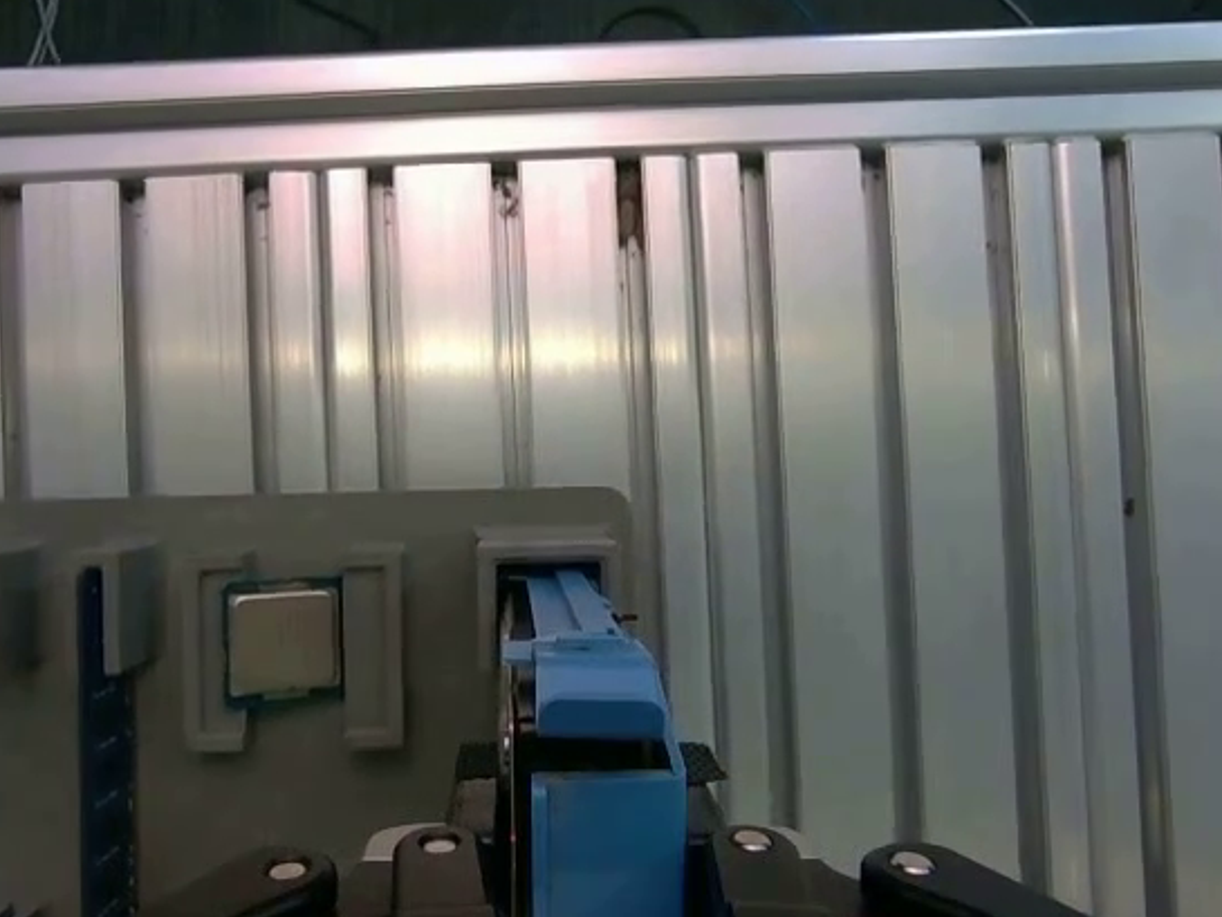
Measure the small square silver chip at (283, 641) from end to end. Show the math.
True span ≈ 3.3 cm
Edges: (283, 584), (283, 696)
Span in pixels = 696 - 584 = 112 px
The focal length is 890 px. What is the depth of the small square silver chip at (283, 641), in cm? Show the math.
Distance = focal length × true span / span in pixels = 890 × 3.3 / 112 = 26.2 cm
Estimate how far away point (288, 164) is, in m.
0.288
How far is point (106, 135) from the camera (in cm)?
28.5
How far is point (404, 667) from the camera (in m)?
0.270
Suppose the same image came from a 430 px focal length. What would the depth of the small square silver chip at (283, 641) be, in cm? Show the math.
Distance = focal length × true span / span in pixels = 430 × 3.3 / 112 = 12.7 cm
